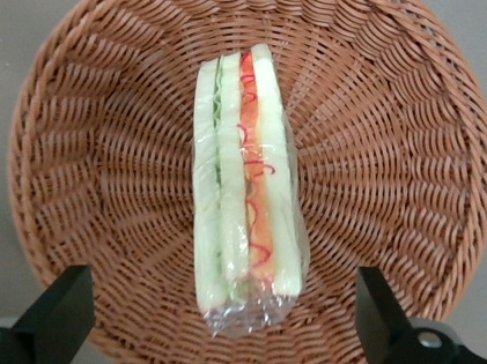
How far away is the sandwich located at (242,198) from the hand's fingertips? Roughly is fine. Tell me briefly. Answer: Around 56 mm, I'd say.
Along the gripper's pointing direction, how far is the fingertip plane from the basket located at (109,99)? Roughly is fine. Tell me briefly. Answer: Close to 153 mm.
which direction should the robot hand go, and how much, to face the basket located at (109,99) straight on
Roughly is fine. Tell me briefly. Answer: Just 90 mm left and 48 mm up.
